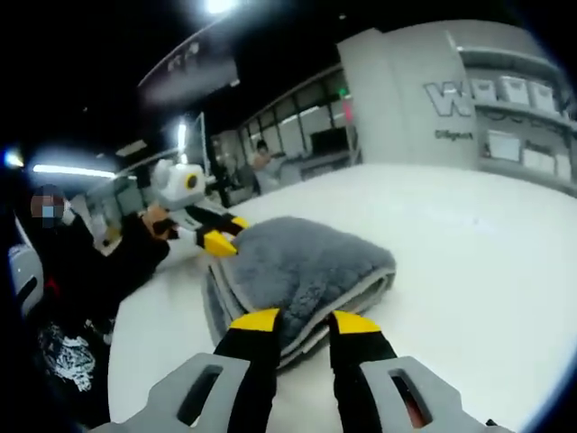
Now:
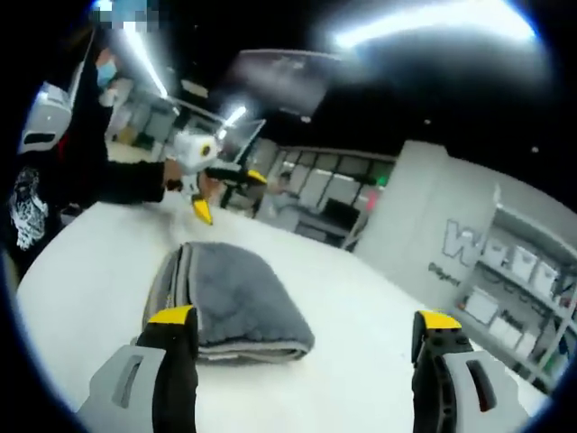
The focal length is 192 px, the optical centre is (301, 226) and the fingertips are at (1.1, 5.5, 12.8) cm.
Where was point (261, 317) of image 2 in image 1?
[326, 267]
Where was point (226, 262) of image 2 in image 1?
[258, 242]
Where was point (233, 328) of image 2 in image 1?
[304, 303]
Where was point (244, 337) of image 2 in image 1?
[322, 303]
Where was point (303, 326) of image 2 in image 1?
[372, 248]
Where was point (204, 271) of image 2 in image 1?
[242, 268]
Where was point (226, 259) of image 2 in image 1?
[257, 240]
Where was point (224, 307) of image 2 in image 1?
[282, 288]
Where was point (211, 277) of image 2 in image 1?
[252, 268]
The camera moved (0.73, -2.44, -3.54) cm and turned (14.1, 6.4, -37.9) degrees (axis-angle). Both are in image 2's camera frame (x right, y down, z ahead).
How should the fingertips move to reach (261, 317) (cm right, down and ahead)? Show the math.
Match in image 1: (326, 267)
Lens distortion: small
Without the rotation = (326, 267) rotated by (-14.1, -6.4, 37.9) degrees = (258, 317)
Shift in x = 258 - 261 = -3 px, too small to triangulate
Depth by eye ≈ 17.9 cm
Right of the camera ≈ -4.2 cm
Down from the camera ≈ 9.4 cm
Offset = (right, down, depth) - fingertips = (-4.2, 9.4, 17.9) - (1.1, 5.5, 12.8) = (-5.3, 3.9, 5.1) cm
Between the fingers? no
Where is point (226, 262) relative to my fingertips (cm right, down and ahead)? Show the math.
Match in image 1: (258, 242)
Lens distortion: too large to triangulate
Depth by eye ≈ 24.5 cm
Right of the camera ≈ -10.3 cm
Down from the camera ≈ 4.9 cm
Offset = (right, down, depth) - fingertips = (-10.3, 4.9, 24.5) - (1.1, 5.5, 12.8) = (-11.4, -0.6, 11.7) cm
Between the fingers? no
